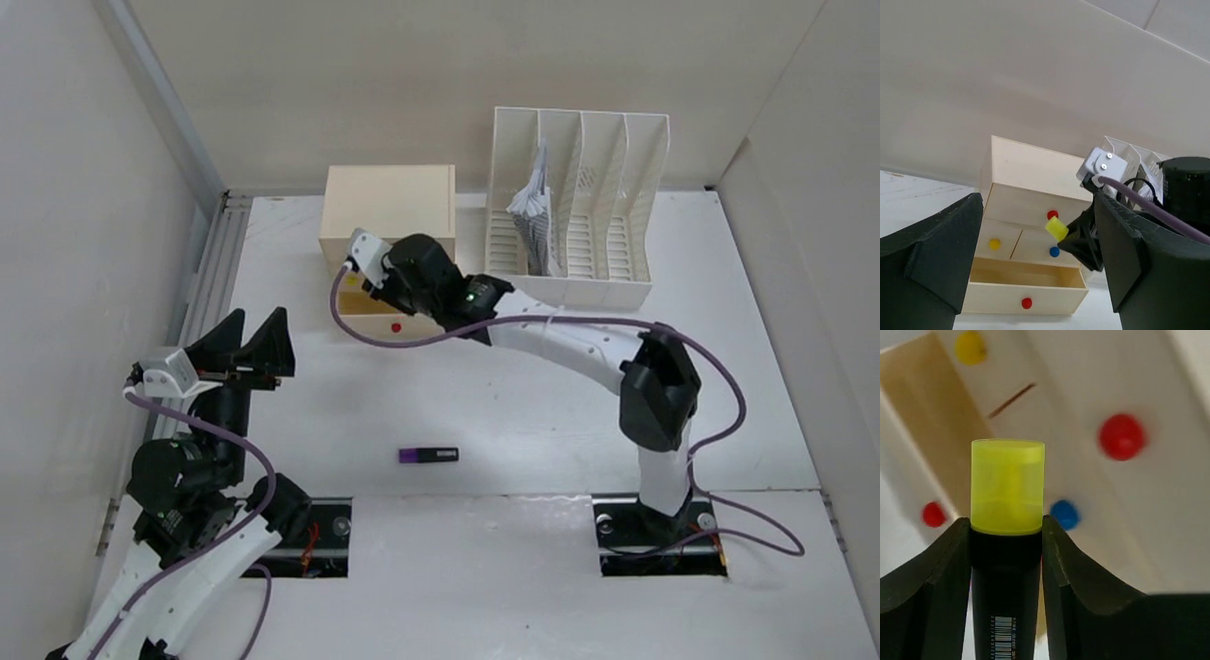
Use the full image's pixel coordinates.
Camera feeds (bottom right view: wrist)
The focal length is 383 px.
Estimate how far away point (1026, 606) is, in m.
0.132
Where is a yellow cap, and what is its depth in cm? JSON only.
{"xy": [1008, 487], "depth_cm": 12.6}
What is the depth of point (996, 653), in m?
0.136
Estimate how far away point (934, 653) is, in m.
0.073
